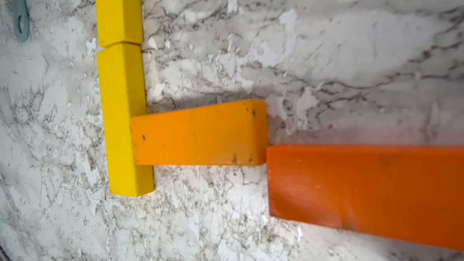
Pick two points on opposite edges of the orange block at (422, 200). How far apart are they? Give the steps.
Actual size: about 2.9 cm
Opposite edges: (422, 243), (424, 147)
Apparent size = sqrt((424 - 422)^2 + (243 - 147)^2) = 96 px
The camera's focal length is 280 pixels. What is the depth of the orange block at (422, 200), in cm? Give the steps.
Distance from the camera = focal length * actual size / apparent size = 280 * 2.9 / 96 = 8.5 cm
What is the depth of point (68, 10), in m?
0.234
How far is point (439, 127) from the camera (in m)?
0.097
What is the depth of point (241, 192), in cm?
14.7
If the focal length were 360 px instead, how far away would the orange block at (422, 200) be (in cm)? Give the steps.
Distance from the camera = focal length * actual size / apparent size = 360 * 2.9 / 96 = 10.9 cm
